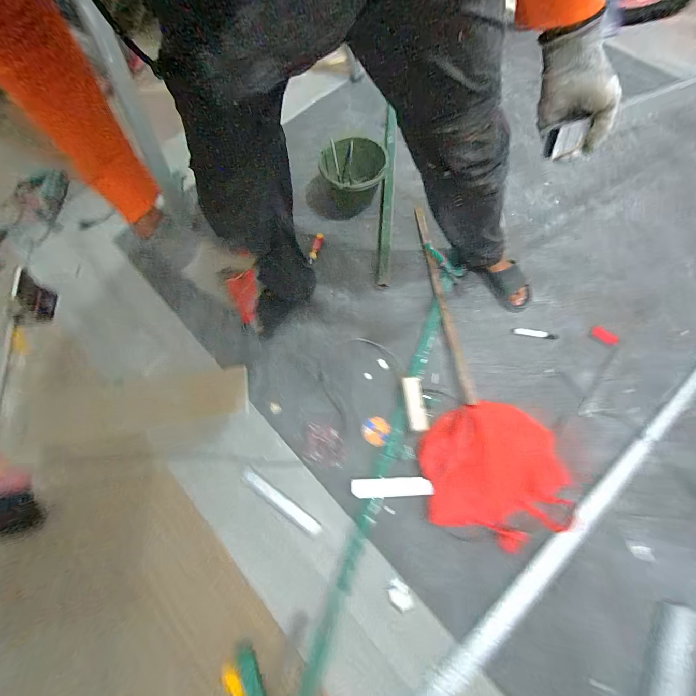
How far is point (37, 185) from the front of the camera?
127.5cm

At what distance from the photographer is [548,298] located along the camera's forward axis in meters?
1.125

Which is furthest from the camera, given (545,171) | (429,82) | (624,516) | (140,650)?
(545,171)

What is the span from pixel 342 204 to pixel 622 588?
4.991 feet

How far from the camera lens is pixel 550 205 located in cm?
125.7

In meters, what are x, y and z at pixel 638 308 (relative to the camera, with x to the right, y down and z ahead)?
(1.077, -0.147, 1.153)

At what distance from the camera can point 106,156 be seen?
66.0 cm

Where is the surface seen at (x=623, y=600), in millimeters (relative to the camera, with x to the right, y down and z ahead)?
(738, 678, 835)

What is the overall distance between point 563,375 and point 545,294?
12.10 inches

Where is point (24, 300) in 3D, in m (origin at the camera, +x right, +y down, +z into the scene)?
(-1.083, -0.160, 1.043)

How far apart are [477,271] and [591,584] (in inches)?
39.36

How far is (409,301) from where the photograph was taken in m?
1.145

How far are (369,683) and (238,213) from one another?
1.152 metres

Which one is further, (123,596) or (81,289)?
(81,289)

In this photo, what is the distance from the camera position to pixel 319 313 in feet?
3.633

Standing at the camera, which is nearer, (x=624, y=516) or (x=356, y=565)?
(x=356, y=565)

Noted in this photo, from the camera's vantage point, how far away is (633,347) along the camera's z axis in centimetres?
106.7

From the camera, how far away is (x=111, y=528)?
0.886m

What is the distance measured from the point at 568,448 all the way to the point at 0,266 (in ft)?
7.186

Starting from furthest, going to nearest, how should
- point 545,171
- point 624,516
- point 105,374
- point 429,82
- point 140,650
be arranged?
point 545,171 → point 105,374 → point 624,516 → point 140,650 → point 429,82

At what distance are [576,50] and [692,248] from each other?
4.574ft

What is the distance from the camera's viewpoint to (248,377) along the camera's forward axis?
1048mm
